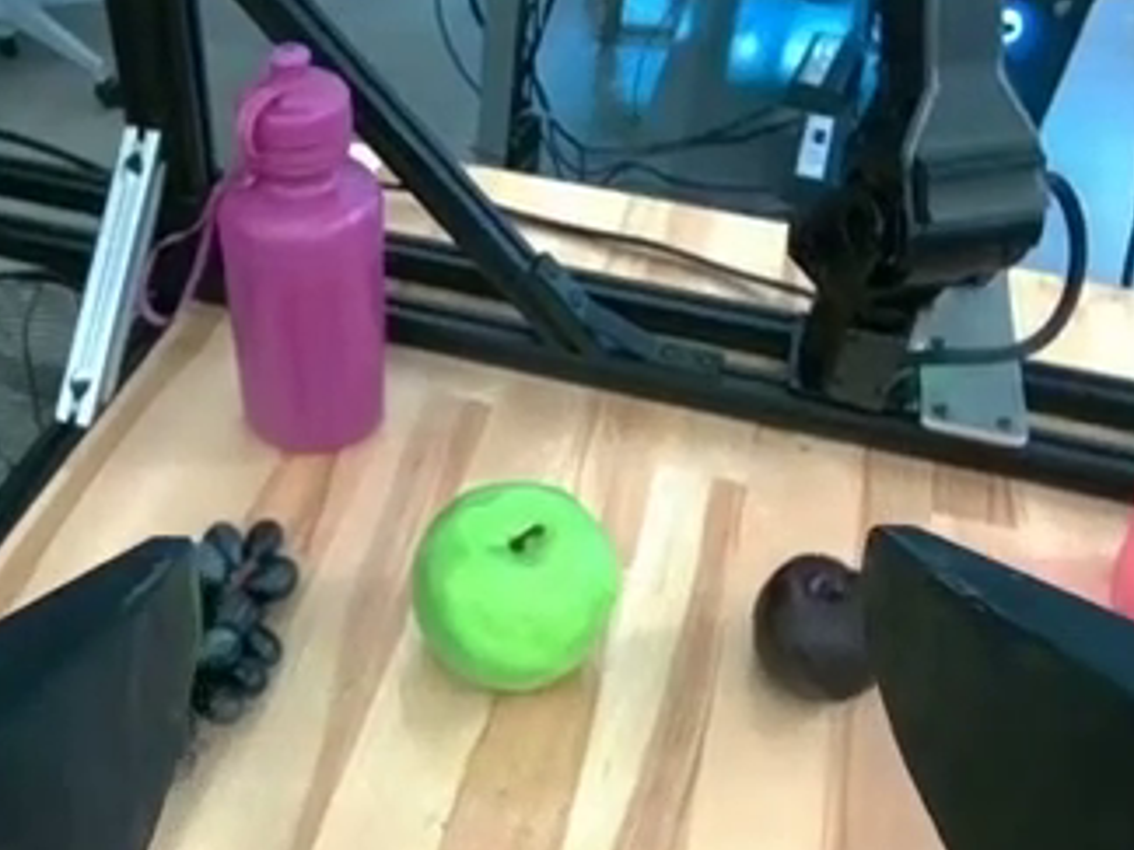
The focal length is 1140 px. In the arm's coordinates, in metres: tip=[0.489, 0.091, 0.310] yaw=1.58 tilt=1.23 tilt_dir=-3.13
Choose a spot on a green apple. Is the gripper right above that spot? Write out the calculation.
Green apple: at (512, 582)
Spot straight below the gripper: below the picture
Error right in the picture ≈ 0.009 m
Error up in the picture ≈ 0.208 m
Picture right, in the arm's axes = (cos(yaw), sin(yaw)) = (cos(1.58), sin(1.58)) = (-0.009, 1.000)
Picture up, in the arm's axes = (-sin(yaw), cos(yaw)) = (-1.000, -0.009)
Move = error right · picture right + error up · picture up = 0.009 · (-0.009, 1.000) + 0.208 · (-1.000, -0.009) = (-0.208, 0.007) m
Target = tip + move = (0.489, 0.091) + (-0.208, 0.007) = (0.281, 0.098) m
Distance to move = √((-0.208)² + 0.007²) = 0.208 m
Lined up (within 0.02 m)? 0.208 ≥ 0.02, so no
